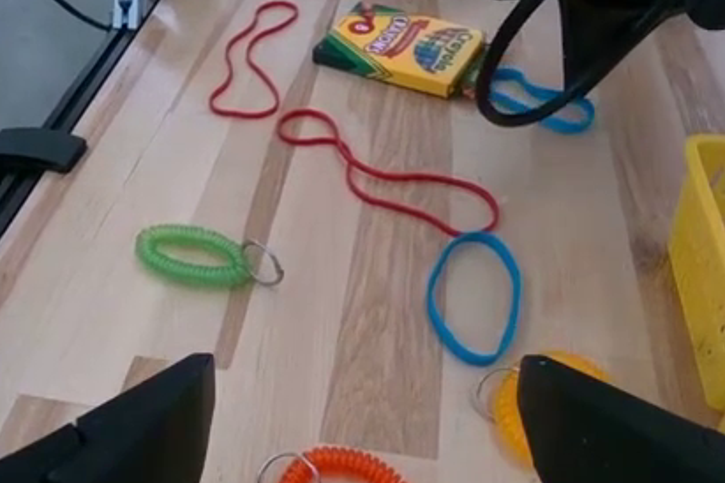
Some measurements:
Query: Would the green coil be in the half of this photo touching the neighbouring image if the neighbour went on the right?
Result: No
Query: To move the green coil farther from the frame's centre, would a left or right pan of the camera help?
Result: Right
